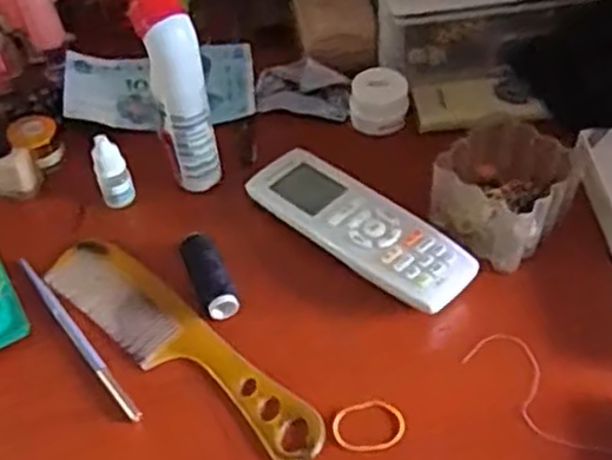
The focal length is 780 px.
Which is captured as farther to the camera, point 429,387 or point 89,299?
point 89,299

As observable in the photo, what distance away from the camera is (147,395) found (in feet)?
1.424

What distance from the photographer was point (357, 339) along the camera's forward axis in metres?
0.452

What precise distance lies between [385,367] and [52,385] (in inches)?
7.46

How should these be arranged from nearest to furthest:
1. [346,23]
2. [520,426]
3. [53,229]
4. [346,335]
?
[520,426], [346,335], [53,229], [346,23]

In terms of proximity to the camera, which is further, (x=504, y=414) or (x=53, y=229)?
(x=53, y=229)

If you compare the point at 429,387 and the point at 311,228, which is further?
the point at 311,228

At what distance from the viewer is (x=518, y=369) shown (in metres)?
0.434

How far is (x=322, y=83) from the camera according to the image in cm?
59.1

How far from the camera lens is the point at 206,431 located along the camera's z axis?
41.4 centimetres

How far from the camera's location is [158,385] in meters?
0.439

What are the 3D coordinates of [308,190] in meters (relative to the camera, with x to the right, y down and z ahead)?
(0.002, -0.025, 0.520)

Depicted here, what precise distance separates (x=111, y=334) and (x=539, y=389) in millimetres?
249

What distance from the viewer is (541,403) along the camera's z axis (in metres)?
0.418

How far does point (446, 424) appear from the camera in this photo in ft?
1.355

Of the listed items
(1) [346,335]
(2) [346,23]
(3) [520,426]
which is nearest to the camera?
(3) [520,426]

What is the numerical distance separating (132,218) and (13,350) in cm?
12.2

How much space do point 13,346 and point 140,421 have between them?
98 mm

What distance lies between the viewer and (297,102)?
1.932ft

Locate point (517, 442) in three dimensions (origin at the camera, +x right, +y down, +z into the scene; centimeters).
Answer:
(11.2, 11.3, 40.5)

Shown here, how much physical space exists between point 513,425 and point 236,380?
15.4 cm

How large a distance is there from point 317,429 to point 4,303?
0.685ft

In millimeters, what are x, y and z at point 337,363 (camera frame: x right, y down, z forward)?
(18, 76, 440)
